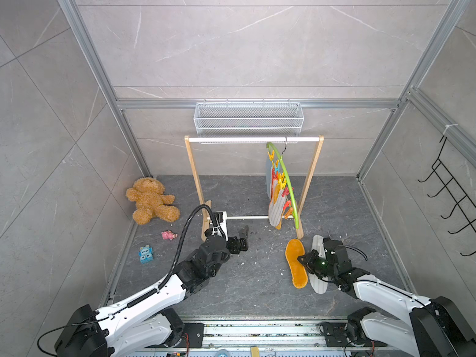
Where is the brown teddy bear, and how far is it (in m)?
(154, 203), 1.025 m
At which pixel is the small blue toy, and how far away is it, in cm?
(146, 252), 92.8 cm
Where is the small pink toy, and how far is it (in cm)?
(168, 235), 96.5 cm
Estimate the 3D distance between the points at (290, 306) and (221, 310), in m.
0.254
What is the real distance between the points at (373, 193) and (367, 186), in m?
0.073
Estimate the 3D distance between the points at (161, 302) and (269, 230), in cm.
60.4
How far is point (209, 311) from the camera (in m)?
0.804
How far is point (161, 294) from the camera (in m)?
0.510
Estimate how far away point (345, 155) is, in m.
1.158
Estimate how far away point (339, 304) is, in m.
0.821
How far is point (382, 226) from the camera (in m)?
1.089
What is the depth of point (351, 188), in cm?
118.6
